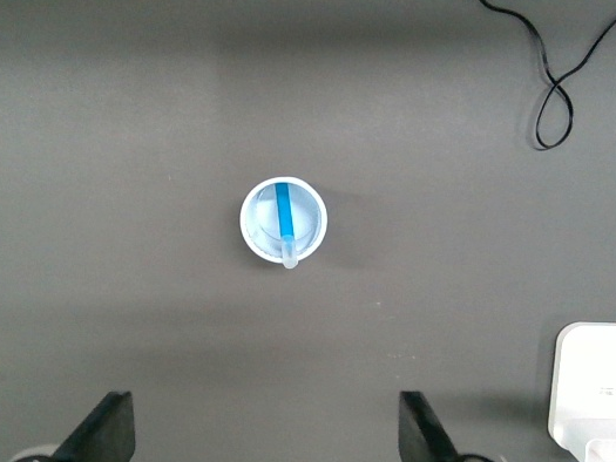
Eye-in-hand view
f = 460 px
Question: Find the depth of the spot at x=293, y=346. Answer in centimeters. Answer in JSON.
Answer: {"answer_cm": 59.6}

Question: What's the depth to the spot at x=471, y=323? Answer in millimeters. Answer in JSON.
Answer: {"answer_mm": 586}

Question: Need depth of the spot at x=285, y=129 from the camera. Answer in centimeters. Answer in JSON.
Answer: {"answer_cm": 56.3}

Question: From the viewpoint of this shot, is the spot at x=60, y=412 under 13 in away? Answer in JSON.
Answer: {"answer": false}

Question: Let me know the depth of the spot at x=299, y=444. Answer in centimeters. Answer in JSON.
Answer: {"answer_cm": 61.3}

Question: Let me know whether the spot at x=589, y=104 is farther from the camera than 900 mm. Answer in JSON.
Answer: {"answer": false}

